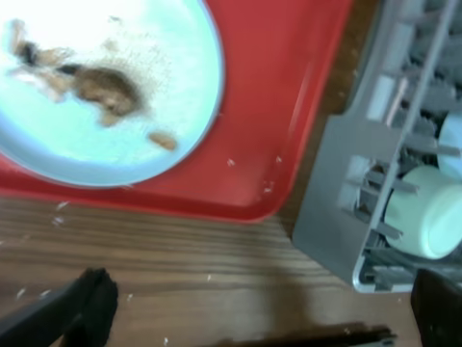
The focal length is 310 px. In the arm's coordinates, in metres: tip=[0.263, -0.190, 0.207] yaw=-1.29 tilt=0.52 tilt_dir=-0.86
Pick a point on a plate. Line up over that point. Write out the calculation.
Plate: at (50, 135)
Where the gripper would land: (155, 160)
Offset right in the picture ≈ -0.076 m
Offset up in the picture ≈ 0.025 m
Picture right, in the arm's axes = (cos(yaw), sin(yaw)) = (cos(-1.29), sin(-1.29)) = (0.277, -0.961)
Picture up, in the arm's axes = (-sin(yaw), cos(yaw)) = (0.961, 0.277)
Move = offset right · picture right + offset up · picture up = -0.076 · (0.277, -0.961) + 0.025 · (0.961, 0.277) = (0.003, 0.080) m
Target = tip + move = (0.263, -0.190) + (0.003, 0.080) = (0.266, -0.110) m
Length of the move = √(0.003² + 0.080²) = 0.080 m
Lined up before moving (within 0.02 m)? 0.080 ≥ 0.02, so no
